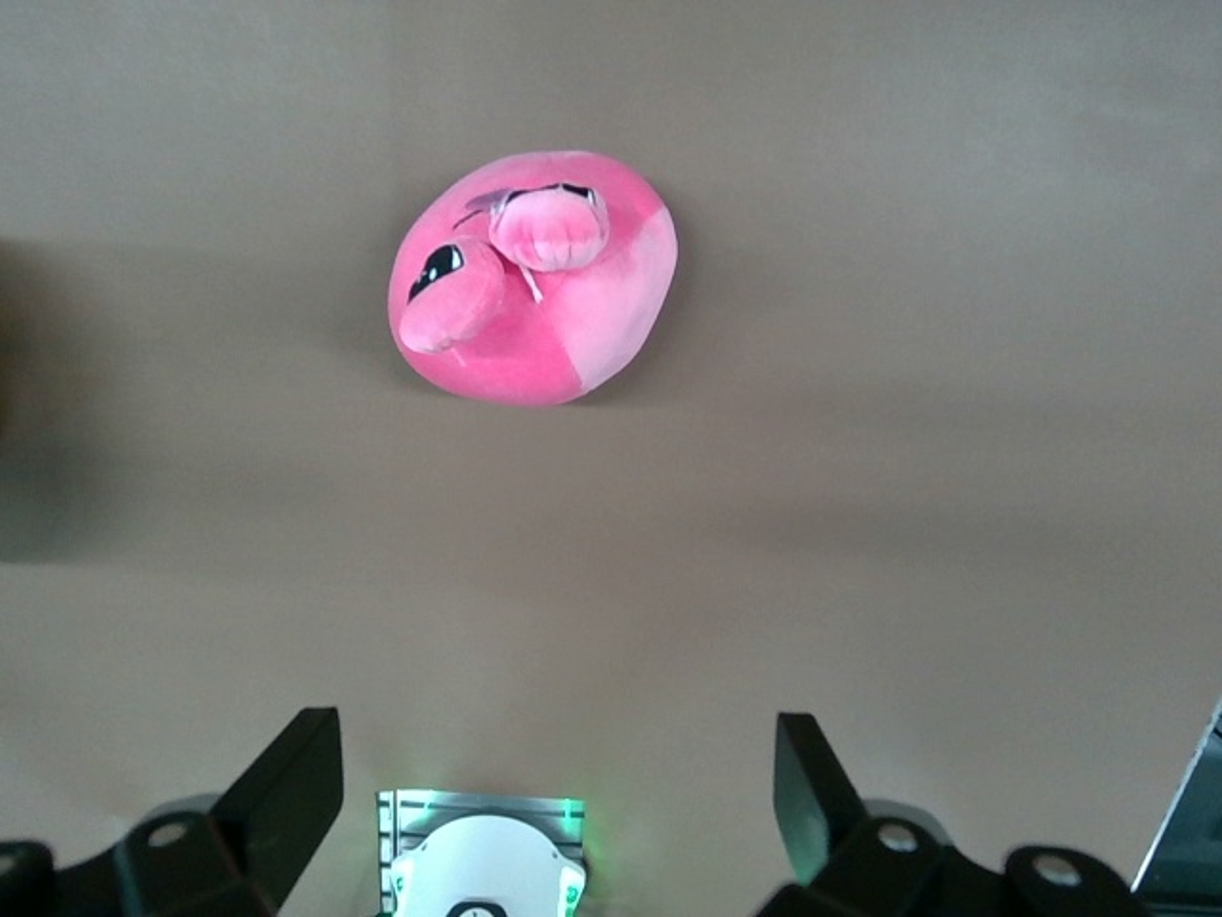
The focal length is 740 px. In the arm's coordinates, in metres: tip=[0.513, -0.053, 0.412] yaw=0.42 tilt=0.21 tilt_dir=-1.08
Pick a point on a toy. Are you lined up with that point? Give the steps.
Toy: at (541, 277)
Where the gripper would land: (587, 367)
Offset right in the image: about -0.020 m
Offset up in the image: about 0.078 m
Image right, in the arm's axes = (cos(yaw), sin(yaw)) = (cos(0.42), sin(0.42)) = (0.913, 0.408)
Image up, in the arm's axes = (-sin(yaw), cos(yaw)) = (-0.408, 0.913)
Move = offset right * image right + offset up * image up = -0.020 * (0.913, 0.408) + 0.078 * (-0.408, 0.913) = (-0.050, 0.063) m
Goal = tip + move = (0.513, -0.053) + (-0.050, 0.063) = (0.463, 0.010) m
Length of the move = sqrt((-0.050)^2 + 0.063^2) = 0.080 m
Lined up (within 0.02 m)? 0.080 >= 0.02, so no
